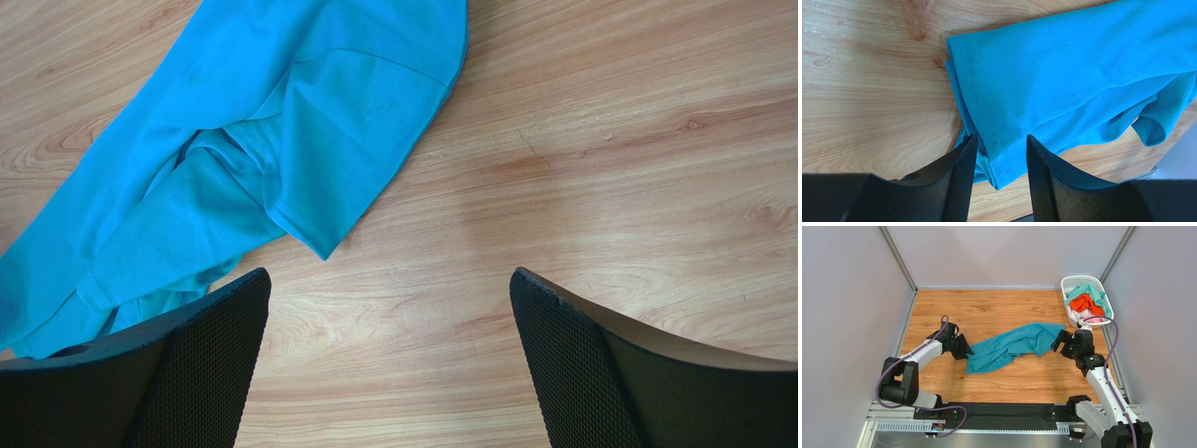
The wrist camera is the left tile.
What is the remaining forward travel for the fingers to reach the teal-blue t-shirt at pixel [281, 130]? Approx. 5.6 in
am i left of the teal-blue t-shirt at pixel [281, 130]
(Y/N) N
